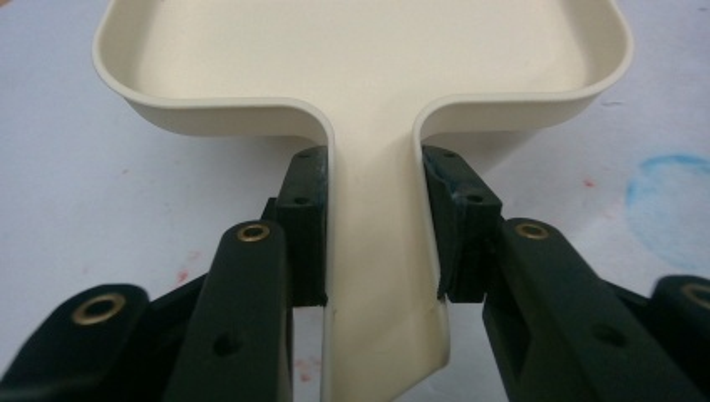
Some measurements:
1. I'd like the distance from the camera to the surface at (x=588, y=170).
Depth: 15 centimeters.
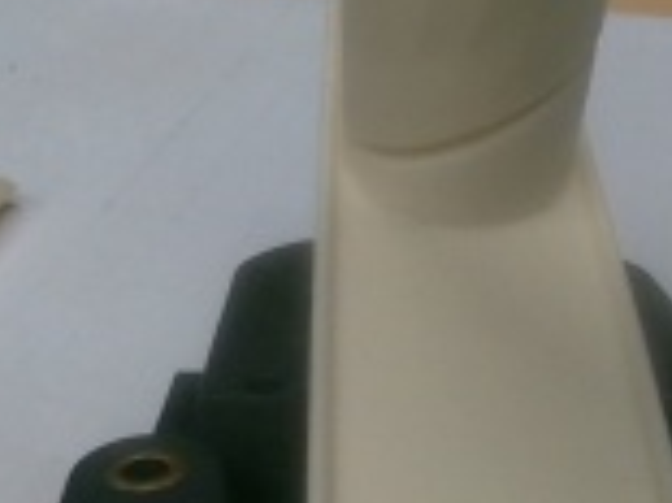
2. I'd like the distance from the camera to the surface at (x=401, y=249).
Depth: 9 centimeters.
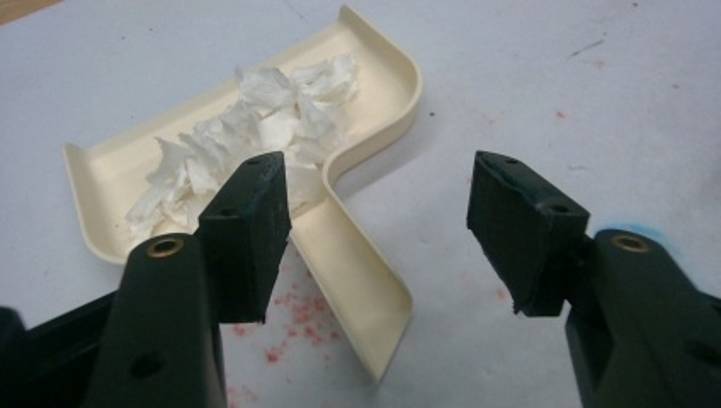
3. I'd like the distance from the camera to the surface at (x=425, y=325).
Depth: 14 centimeters.
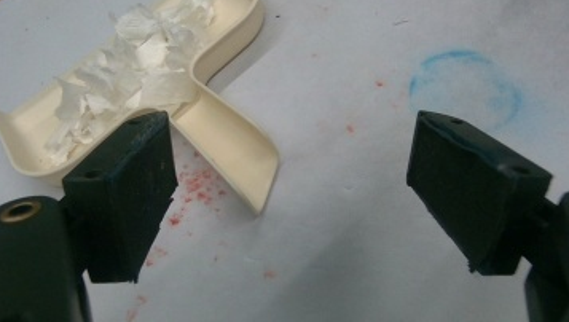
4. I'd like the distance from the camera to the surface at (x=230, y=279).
Depth: 14 centimeters.
